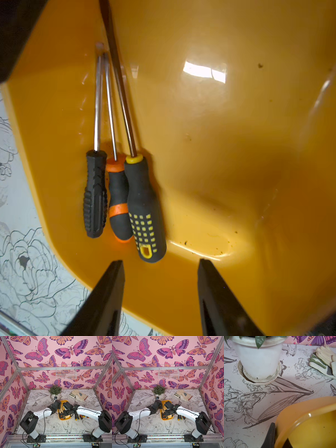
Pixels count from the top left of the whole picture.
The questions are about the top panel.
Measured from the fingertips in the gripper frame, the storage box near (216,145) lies four centimetres right, four centimetres up and six centimetres forward.
